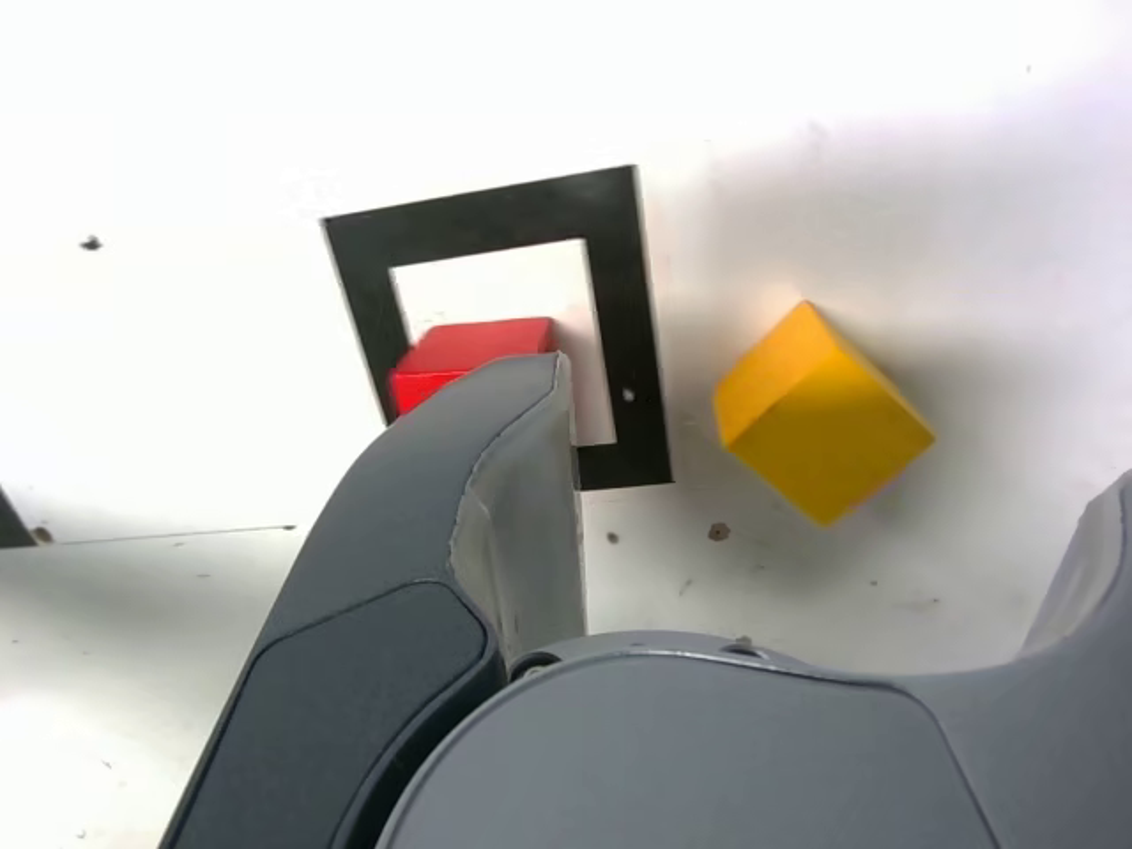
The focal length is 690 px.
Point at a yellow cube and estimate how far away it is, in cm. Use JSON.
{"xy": [807, 414], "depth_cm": 18.1}
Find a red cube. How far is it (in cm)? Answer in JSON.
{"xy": [453, 349], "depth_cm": 20.3}
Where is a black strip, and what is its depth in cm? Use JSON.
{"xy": [591, 207], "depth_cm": 20.3}
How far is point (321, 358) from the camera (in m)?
0.23
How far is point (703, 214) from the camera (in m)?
0.20
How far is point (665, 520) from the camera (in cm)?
25.0
